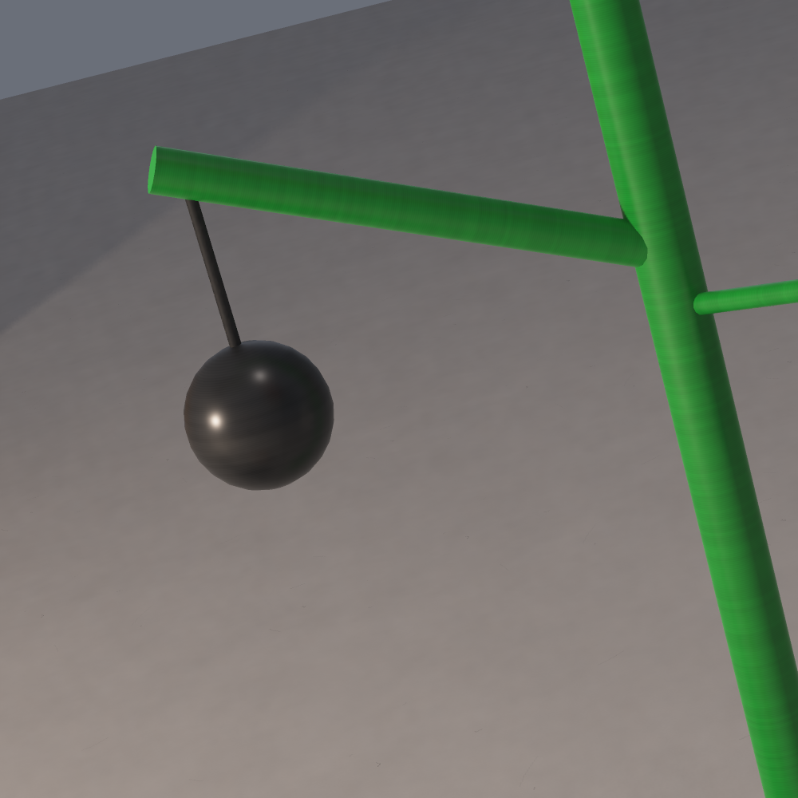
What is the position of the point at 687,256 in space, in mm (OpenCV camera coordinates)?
(83, -41, 617)

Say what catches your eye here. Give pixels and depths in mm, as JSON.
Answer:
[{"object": "ball", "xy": [258, 415], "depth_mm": 587}]

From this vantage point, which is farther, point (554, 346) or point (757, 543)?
point (554, 346)

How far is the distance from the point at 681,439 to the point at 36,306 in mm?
1987

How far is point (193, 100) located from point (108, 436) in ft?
7.404

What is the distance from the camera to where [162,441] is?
1.829 metres

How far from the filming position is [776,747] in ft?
2.163

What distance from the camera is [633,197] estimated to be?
612mm

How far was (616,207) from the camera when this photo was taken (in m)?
2.219

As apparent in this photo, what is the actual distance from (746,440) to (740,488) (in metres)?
0.813

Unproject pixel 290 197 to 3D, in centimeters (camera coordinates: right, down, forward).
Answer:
(-3.0, -5.6, 59.1)

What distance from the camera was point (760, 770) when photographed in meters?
0.669

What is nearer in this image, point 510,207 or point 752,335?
point 510,207

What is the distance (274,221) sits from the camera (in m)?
2.657

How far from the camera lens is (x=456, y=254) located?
7.242 ft

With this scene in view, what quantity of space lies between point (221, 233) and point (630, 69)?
6.886 feet

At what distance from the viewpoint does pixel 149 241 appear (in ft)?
9.048

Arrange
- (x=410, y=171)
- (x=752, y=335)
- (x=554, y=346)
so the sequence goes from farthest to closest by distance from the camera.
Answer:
(x=410, y=171) → (x=554, y=346) → (x=752, y=335)
